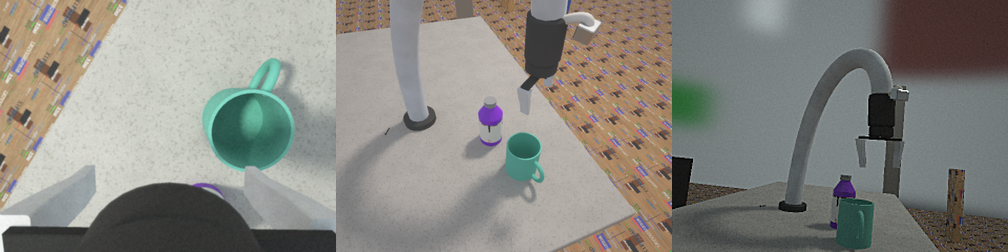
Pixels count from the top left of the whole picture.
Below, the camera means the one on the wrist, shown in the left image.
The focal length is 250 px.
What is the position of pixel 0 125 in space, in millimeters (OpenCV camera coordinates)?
(-711, -1, 1053)

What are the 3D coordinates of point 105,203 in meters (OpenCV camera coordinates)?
(-0.089, 0.109, 0.352)

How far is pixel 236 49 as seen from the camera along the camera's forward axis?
30.6cm

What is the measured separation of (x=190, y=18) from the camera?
0.996 feet

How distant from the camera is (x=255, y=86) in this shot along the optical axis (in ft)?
0.94

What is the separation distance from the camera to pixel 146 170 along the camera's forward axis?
13.37 inches

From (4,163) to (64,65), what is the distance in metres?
0.51

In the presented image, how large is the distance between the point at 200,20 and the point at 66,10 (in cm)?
84.1

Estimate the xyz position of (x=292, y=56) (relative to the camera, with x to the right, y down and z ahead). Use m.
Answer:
(0.150, -0.084, 0.303)

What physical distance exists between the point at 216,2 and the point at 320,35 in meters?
0.13

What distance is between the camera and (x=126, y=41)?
313mm

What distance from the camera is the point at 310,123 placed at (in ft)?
1.03

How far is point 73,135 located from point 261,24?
0.28 m

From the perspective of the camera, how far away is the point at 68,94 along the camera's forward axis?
1.01 metres

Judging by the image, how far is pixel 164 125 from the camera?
1.075 feet

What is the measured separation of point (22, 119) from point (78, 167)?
0.85 metres

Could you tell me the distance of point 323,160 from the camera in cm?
32.2
